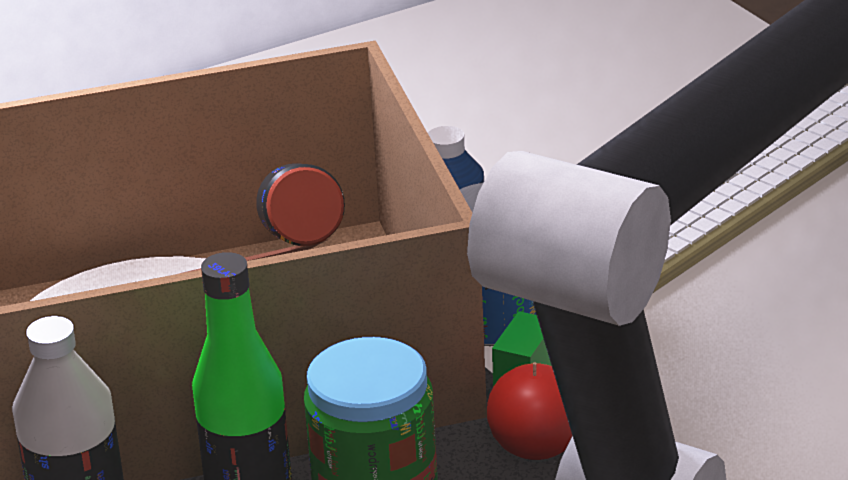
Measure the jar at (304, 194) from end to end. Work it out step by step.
True size ≈ 6.1 cm
Endpoints: (282, 239), (318, 167)
Apparent size = sqrt((318 - 282)^2 + (239 - 167)^2) = 80 px
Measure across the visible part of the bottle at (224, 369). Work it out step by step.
True size ≈ 5.3 cm
Endpoints: (195, 372), (275, 364)
Apparent size = sqrt((275 - 195)^2 + (372 - 364)^2) = 80 px
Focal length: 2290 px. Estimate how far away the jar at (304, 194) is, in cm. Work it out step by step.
Distance = focal length * true size / apparent size = 2290 * 6.1 / 80 = 174.6 cm
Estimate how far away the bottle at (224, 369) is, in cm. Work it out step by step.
Distance = focal length * true size / apparent size = 2290 * 5.3 / 80 = 151.7 cm
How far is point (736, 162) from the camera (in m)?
1.345
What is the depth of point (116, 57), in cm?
215.8
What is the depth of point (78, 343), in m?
1.581
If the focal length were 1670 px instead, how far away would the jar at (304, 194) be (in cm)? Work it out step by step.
Distance = focal length * true size / apparent size = 1670 * 6.1 / 80 = 127.3 cm
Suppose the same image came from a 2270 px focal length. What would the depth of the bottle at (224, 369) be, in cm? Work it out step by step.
Distance = focal length * true size / apparent size = 2270 * 5.3 / 80 = 150.4 cm
